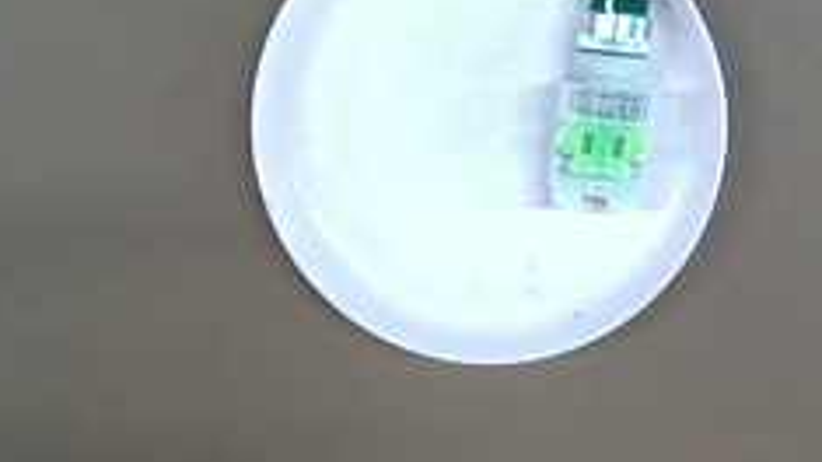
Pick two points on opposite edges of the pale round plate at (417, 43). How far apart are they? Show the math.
Actual size ≈ 18.6 cm
Edge pixels: (253, 126), (725, 126)
Size in pixels = 725 − 253 = 472 px
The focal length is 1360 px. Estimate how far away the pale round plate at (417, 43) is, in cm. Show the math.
Distance from the camera = focal length × actual size ÷ size in pixels = 1360 × 18.6 ÷ 472 = 53.6 cm
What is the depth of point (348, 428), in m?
0.575
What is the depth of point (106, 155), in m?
0.548
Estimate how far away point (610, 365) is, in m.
0.567
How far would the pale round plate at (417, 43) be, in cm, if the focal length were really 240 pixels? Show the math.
Distance from the camera = focal length × actual size ÷ size in pixels = 240 × 18.6 ÷ 472 = 9.5 cm
